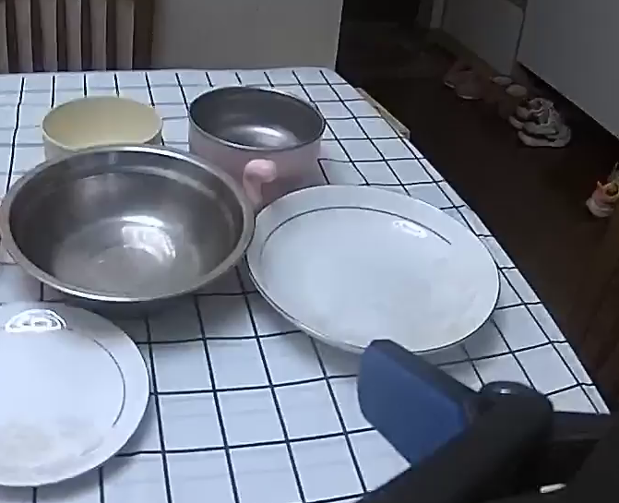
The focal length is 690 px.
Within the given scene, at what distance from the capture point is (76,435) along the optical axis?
0.39m

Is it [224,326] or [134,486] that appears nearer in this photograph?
[134,486]

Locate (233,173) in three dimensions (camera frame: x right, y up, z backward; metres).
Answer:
(-0.063, 0.066, -0.572)

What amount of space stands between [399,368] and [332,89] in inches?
30.20

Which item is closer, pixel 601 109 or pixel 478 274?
pixel 478 274

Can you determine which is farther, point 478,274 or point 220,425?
point 478,274

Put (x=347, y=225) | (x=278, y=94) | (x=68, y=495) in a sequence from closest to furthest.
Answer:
(x=68, y=495)
(x=347, y=225)
(x=278, y=94)

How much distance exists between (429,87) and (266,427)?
2.62 m

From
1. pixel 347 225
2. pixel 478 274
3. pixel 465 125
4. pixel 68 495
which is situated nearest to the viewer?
pixel 68 495

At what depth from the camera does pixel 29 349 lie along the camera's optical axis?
431 mm

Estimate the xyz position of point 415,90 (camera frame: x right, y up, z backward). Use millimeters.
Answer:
(461, 656, -2819)

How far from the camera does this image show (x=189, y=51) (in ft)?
4.90

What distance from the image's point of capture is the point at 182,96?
30.97 inches

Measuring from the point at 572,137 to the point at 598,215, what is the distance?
554 mm

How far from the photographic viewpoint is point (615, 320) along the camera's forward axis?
964 millimetres

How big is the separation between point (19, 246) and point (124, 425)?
0.16 meters

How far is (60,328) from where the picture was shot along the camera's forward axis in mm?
448

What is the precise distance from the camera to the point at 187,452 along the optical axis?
0.40m

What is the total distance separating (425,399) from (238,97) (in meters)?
0.57

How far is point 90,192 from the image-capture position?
0.55 m

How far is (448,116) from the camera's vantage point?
2.66 metres

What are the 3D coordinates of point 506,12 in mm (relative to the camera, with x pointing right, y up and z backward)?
(900, 995, -2789)

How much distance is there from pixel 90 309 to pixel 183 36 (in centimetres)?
112.4
